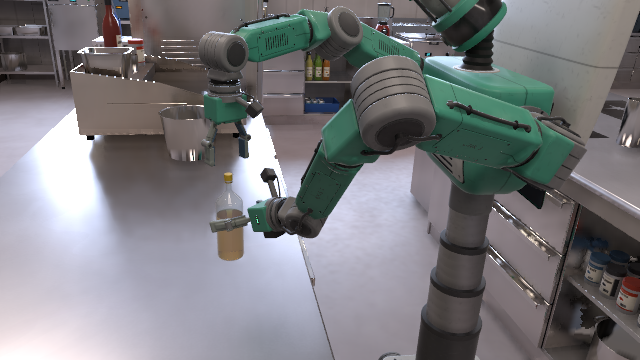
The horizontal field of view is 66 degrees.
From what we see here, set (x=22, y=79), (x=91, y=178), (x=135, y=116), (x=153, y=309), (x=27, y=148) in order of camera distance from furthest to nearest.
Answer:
(x=22, y=79)
(x=27, y=148)
(x=135, y=116)
(x=91, y=178)
(x=153, y=309)

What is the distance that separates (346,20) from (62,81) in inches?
248.13

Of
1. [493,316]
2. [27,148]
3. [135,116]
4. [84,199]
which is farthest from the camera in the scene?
[27,148]

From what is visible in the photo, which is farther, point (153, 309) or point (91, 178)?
point (91, 178)

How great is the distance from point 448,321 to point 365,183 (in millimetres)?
2601

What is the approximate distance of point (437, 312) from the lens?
129.7 cm

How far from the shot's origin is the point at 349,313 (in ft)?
7.72

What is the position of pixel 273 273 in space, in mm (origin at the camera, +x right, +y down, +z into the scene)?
(-101, 203, 1070)

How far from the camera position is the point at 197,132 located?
1.65 m

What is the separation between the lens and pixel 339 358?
6.801 ft

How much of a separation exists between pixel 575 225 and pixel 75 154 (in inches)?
70.70

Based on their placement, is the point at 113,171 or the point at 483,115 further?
the point at 113,171

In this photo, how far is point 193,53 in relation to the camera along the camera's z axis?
8.399 feet

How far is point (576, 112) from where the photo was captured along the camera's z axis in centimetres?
94.0

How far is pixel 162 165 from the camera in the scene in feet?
5.37

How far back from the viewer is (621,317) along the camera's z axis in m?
1.64

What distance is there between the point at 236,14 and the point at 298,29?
5.252 ft

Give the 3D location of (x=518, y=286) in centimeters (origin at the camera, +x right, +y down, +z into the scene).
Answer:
(83.2, 44.7, 206.6)

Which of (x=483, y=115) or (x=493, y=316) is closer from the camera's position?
(x=483, y=115)

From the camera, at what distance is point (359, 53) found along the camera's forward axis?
1.20m

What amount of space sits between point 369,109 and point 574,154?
1.343ft

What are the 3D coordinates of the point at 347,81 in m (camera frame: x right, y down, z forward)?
(0.293, -1.049, 5.245)

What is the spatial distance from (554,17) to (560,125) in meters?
0.32
